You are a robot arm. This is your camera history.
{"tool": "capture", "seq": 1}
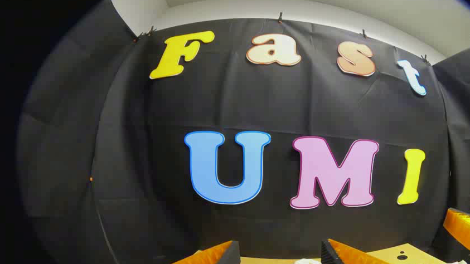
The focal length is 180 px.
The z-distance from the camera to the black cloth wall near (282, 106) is 65 cm.
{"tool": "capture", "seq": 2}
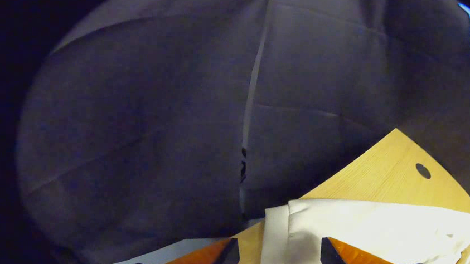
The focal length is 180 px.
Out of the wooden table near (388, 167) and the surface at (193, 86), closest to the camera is the wooden table near (388, 167).
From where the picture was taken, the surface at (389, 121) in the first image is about 55 cm away.
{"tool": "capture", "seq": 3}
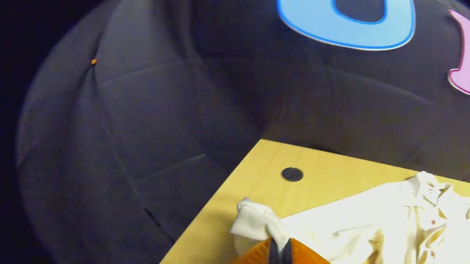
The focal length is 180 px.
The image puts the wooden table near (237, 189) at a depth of 35 cm.
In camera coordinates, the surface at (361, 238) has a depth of 19 cm.
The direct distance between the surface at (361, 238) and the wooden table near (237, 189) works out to 26 cm.
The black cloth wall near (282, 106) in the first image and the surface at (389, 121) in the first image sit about 47 cm from each other.
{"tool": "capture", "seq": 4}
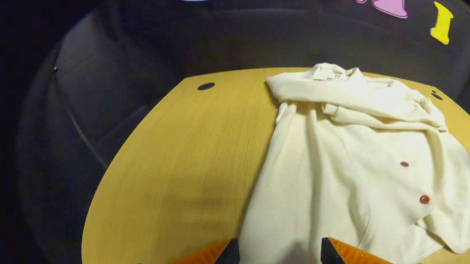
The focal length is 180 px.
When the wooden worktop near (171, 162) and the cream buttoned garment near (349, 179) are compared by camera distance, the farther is the wooden worktop.
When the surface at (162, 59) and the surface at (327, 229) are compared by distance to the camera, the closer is the surface at (327, 229).
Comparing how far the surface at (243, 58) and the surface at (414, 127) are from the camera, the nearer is the surface at (414, 127).
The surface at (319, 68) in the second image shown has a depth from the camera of 40 cm.
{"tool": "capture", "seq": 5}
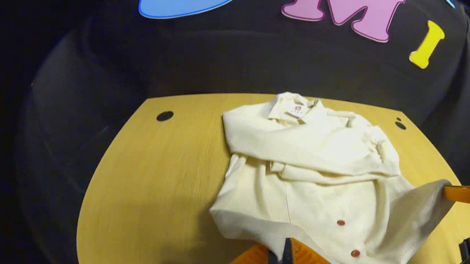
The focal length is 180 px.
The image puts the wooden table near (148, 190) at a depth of 30 cm.
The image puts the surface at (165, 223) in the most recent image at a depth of 25 cm.
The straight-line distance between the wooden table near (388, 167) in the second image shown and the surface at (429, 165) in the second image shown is 18 cm.
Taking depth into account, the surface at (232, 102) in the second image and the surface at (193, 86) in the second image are 11 cm apart.
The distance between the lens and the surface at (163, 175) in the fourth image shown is 26 cm.
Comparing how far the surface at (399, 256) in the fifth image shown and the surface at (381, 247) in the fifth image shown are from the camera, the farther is the surface at (381, 247) in the fifth image shown.
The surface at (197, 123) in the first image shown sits 69 cm from the camera.
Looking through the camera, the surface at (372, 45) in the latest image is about 38 cm away.
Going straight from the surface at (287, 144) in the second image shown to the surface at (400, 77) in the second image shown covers 42 cm.
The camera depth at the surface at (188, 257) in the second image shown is 9 cm.
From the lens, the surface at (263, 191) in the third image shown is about 34 cm away.
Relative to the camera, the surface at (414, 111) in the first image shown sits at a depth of 52 cm.
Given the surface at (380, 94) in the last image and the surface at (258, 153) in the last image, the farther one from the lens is the surface at (380, 94) in the last image.
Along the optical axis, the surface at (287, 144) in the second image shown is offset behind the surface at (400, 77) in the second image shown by 25 cm.
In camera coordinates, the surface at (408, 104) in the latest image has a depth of 51 cm.
